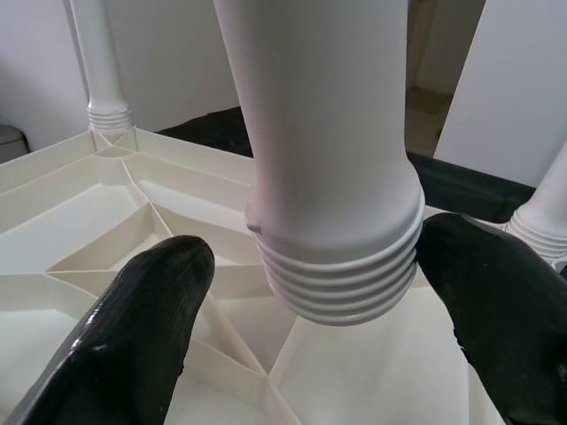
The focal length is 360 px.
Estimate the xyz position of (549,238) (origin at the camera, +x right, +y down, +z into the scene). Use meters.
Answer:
(0.166, 0.019, 0.222)

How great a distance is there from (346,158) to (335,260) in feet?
0.072

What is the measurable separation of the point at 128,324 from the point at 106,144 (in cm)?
36.7

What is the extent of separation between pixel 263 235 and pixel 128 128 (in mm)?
363

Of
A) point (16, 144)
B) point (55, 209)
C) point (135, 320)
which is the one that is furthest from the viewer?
point (16, 144)

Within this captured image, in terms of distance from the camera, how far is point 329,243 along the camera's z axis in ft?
0.242

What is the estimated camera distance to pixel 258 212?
8.3cm

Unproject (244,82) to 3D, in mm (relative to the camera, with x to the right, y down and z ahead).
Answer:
(-7, -23, 65)

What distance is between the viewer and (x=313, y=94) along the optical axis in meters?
0.061

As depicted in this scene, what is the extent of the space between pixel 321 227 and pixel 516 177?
41.8 cm

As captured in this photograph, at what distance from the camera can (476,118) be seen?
412 millimetres

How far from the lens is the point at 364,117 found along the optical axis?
0.063 m

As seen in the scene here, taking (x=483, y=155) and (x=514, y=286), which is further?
(x=483, y=155)

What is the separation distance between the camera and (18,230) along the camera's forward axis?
304mm

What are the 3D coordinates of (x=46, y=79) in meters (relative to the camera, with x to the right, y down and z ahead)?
(-0.527, -0.286, 0.785)

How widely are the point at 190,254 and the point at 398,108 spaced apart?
5.6 centimetres

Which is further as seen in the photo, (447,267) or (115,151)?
(115,151)

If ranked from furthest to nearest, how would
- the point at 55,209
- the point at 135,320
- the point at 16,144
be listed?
the point at 16,144 → the point at 55,209 → the point at 135,320

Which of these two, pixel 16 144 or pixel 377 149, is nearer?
pixel 377 149

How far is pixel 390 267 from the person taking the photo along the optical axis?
0.261 feet

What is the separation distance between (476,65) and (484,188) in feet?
0.459

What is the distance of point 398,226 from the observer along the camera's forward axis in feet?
0.250

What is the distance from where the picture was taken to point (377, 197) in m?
0.072
